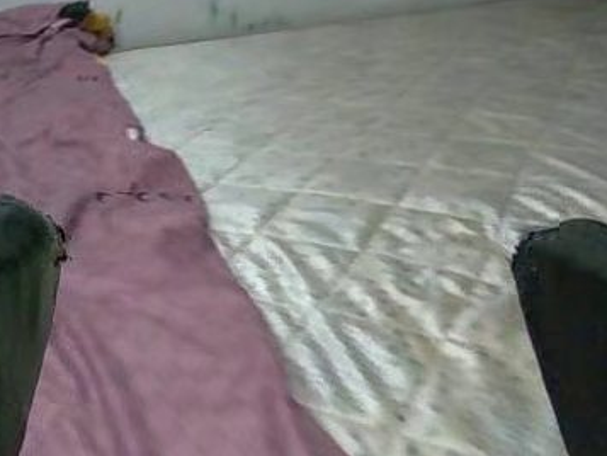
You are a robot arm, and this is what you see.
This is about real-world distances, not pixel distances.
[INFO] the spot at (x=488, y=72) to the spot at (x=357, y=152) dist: 15 inches
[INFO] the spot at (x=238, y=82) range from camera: 42 inches
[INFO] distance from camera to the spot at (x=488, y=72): 42 inches
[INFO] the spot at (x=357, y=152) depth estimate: 31 inches
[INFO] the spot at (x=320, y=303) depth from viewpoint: 21 inches
